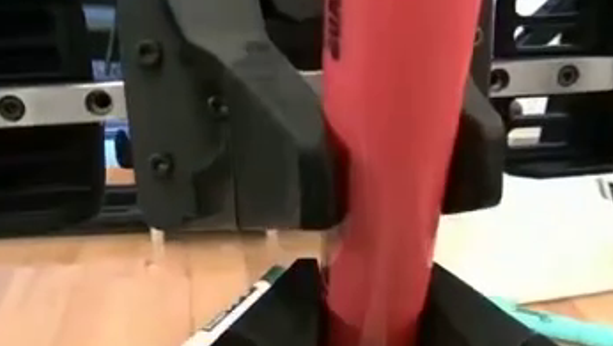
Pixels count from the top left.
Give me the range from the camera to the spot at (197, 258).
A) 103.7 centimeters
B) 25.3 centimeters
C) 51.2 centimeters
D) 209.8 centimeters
C)
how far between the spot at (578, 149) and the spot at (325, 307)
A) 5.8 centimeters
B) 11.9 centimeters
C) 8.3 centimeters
B)
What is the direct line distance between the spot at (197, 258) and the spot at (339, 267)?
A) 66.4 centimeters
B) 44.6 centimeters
B)
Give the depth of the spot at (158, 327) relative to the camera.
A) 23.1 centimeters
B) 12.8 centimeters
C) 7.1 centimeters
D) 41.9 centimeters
D)
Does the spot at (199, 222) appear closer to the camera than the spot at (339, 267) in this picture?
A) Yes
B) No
B)
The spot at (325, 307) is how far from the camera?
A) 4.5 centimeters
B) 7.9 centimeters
B)
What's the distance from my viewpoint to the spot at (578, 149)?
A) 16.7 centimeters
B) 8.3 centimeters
A)
